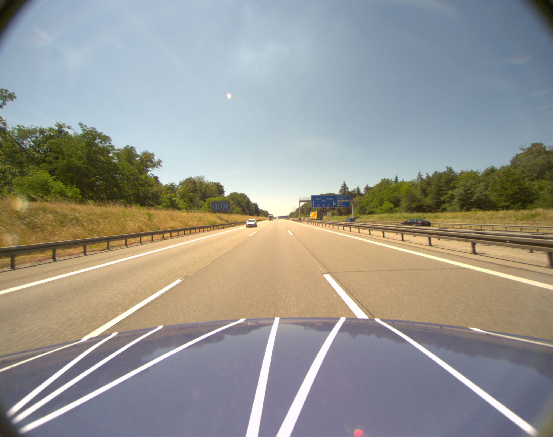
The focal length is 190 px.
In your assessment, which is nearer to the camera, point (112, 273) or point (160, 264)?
point (112, 273)

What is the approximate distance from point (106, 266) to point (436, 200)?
217ft

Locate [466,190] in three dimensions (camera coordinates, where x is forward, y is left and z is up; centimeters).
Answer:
(3689, -3593, 576)

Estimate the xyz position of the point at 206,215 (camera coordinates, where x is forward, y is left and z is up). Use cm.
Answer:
(3746, 1363, 103)

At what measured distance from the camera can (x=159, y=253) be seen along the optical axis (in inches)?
397

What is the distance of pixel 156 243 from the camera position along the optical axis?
1513 cm

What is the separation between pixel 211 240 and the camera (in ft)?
51.5

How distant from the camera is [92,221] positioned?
46.0 feet

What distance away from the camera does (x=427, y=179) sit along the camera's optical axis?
56.5 metres

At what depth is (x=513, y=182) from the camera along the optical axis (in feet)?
113

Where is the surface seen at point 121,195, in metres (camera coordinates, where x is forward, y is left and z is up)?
(29.94, 24.10, 3.82)

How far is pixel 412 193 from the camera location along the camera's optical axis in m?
53.7

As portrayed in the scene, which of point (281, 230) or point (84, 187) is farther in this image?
point (84, 187)

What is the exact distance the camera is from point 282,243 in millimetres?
11954

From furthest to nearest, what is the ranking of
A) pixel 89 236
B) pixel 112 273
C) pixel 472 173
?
pixel 472 173 → pixel 89 236 → pixel 112 273

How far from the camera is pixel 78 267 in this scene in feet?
24.5

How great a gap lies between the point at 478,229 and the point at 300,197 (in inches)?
2761

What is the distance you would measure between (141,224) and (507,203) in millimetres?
54469

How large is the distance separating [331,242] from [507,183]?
4507 cm

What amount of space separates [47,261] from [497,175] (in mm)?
59516

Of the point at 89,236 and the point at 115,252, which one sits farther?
the point at 89,236

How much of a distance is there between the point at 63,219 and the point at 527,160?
7070cm

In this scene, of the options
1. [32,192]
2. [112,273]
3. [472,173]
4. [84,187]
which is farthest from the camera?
[472,173]
